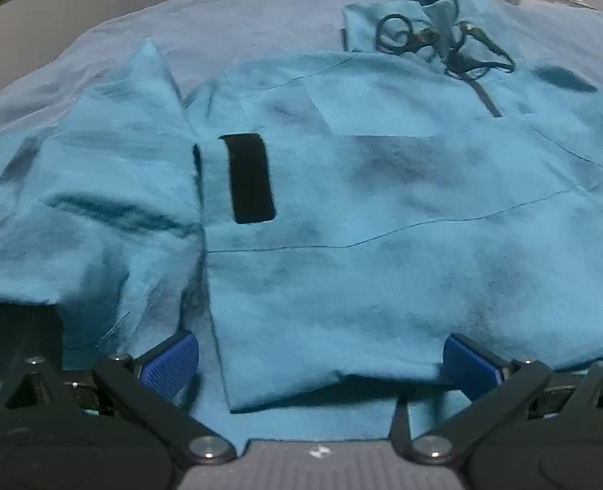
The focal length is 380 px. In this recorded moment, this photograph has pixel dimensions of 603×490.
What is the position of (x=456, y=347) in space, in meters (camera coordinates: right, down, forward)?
(0.054, 0.036, 0.121)

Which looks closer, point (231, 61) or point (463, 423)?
point (463, 423)

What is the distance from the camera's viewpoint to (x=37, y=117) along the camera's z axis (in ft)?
1.37

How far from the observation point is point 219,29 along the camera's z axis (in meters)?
0.58

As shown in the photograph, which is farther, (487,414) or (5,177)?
(5,177)

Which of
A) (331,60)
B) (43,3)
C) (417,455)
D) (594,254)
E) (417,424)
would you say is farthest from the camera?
(43,3)

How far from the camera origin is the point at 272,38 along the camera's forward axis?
1.629 feet

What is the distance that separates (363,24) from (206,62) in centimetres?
21.5

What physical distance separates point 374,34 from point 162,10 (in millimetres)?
688

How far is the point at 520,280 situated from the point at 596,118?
271 mm

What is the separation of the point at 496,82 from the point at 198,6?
0.74 metres

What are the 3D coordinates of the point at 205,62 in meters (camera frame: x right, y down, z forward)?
(-0.131, -0.245, 0.457)

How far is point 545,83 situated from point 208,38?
0.51 metres

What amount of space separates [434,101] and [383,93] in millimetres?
50

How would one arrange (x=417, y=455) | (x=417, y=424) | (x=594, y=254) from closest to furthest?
1. (x=417, y=455)
2. (x=417, y=424)
3. (x=594, y=254)

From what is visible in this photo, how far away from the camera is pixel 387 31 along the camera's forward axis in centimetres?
41.2

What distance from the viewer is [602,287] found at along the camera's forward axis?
6.70 inches

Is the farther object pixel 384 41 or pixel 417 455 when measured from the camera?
pixel 384 41

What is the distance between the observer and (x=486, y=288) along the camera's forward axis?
17.6 cm

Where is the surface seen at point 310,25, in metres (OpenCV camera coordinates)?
(0.012, -0.347, 0.528)

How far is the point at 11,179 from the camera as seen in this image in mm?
287

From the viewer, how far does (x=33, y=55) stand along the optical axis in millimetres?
1326

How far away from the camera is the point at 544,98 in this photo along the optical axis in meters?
0.33
